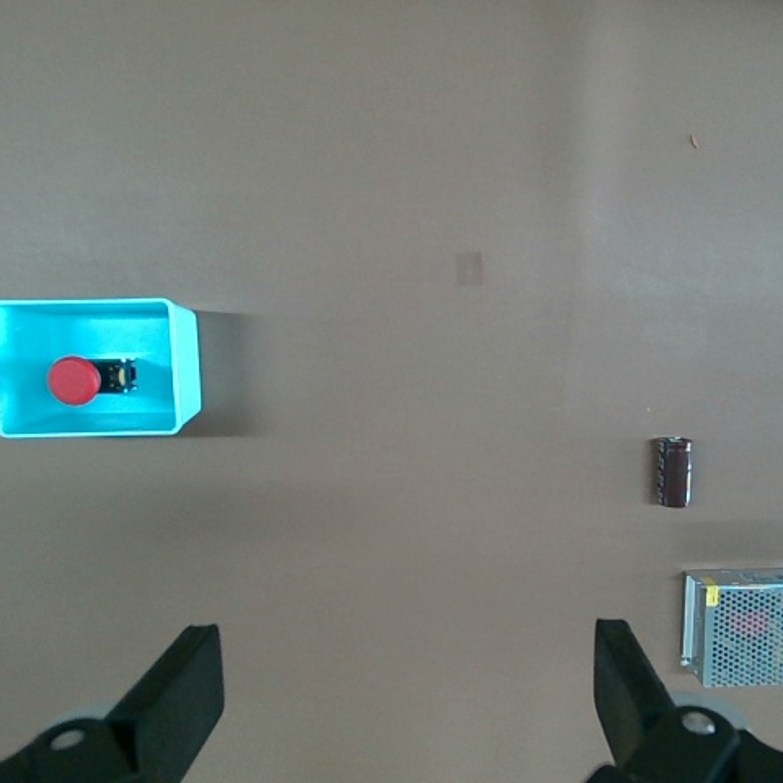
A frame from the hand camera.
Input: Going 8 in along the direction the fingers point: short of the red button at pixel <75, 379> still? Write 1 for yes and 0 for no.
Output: 1
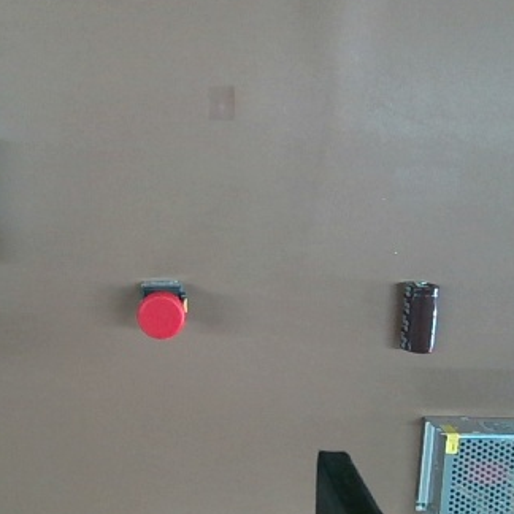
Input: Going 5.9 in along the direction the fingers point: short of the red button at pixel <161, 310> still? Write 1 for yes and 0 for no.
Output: 1
